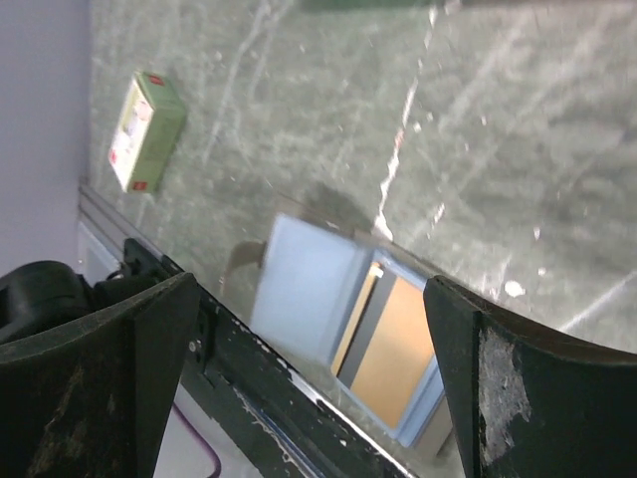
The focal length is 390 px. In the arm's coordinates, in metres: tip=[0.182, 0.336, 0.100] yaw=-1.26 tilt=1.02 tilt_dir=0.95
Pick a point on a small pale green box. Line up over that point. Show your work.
Small pale green box: pixel (151, 121)
Going straight down, the gripper lands at: (434, 252)
Error right in the image ≈ -0.265 m
Error up in the image ≈ 0.094 m
Image right, in the arm's axes = (cos(yaw), sin(yaw)) = (cos(-1.26), sin(-1.26)) = (0.306, -0.952)
Image up, in the arm's axes = (-sin(yaw), cos(yaw)) = (0.952, 0.306)
Move = error right × image right + error up × image up = -0.265 × (0.306, -0.952) + 0.094 × (0.952, 0.306) = (0.008, 0.281) m
Target = tip + move = (0.182, 0.336) + (0.008, 0.281) = (0.190, 0.617) m
Length of the move = √(0.008² + 0.281²) = 0.281 m
Lined up before moving (within 0.02 m)? 0.281 ≥ 0.02, so no
